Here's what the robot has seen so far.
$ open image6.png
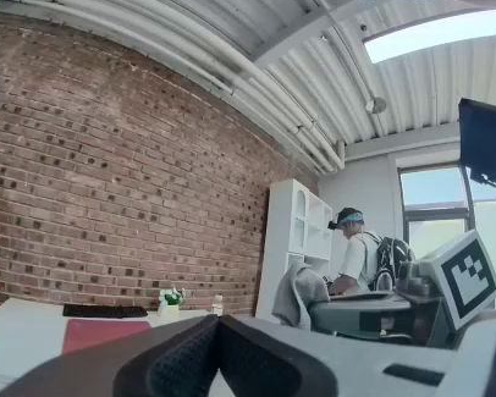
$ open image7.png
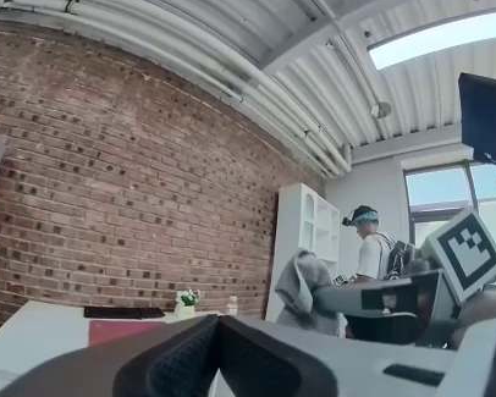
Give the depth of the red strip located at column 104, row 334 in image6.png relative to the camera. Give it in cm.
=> ~48.0 centimeters
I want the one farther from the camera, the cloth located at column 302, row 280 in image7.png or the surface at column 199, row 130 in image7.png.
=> the surface at column 199, row 130 in image7.png
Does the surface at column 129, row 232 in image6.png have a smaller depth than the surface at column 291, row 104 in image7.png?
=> yep
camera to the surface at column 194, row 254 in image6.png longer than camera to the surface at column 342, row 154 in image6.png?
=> nope
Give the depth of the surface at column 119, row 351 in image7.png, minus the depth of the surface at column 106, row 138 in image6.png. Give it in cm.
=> -85.8 centimeters
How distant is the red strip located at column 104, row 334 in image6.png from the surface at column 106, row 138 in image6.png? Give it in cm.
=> ~105.6 centimeters
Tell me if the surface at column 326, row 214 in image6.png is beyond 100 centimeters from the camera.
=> yep
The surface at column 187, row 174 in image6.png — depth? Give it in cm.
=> ~129.3 centimeters
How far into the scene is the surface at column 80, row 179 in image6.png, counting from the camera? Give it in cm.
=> ~76.3 centimeters
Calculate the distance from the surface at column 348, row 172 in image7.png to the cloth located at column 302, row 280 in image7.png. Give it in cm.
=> ~317.4 centimeters
